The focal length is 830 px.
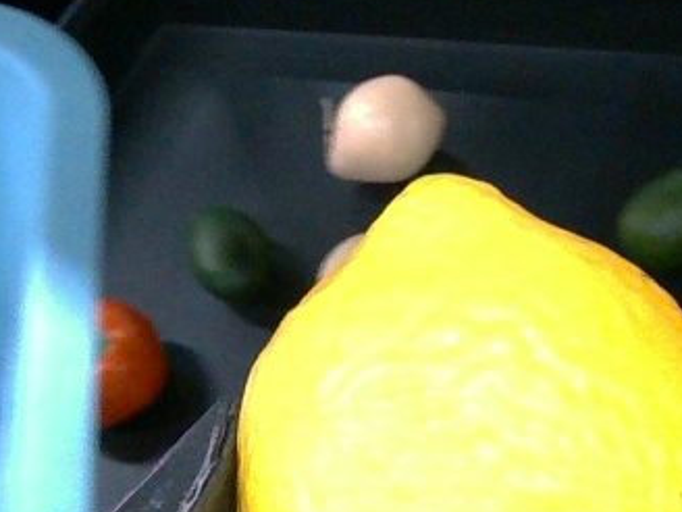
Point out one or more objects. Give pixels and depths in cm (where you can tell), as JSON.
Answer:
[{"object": "lemon", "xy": [520, 467], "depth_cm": 7.1}, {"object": "deck", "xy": [593, 121]}]

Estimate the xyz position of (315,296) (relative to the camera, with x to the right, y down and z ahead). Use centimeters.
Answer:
(-0.3, 0.5, 9.6)

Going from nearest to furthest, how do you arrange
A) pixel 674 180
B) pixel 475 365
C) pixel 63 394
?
pixel 475 365 < pixel 63 394 < pixel 674 180

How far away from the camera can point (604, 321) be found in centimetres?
8.0

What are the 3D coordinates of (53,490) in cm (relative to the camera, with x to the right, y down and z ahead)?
(-6.6, 5.4, 19.9)

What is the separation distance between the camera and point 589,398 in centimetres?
7.4

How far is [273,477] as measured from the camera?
0.081 metres

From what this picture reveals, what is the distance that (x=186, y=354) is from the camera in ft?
2.047

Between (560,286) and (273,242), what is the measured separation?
0.587 meters

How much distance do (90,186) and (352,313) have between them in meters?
0.168

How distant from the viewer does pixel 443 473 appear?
0.073 m

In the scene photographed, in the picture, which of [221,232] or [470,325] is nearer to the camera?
[470,325]

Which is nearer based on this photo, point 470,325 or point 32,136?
point 470,325

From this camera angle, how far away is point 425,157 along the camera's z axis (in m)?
0.639

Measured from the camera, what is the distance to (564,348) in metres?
0.077

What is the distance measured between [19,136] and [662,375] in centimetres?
23.0

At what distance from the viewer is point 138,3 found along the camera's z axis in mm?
849

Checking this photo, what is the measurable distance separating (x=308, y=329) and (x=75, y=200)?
162mm
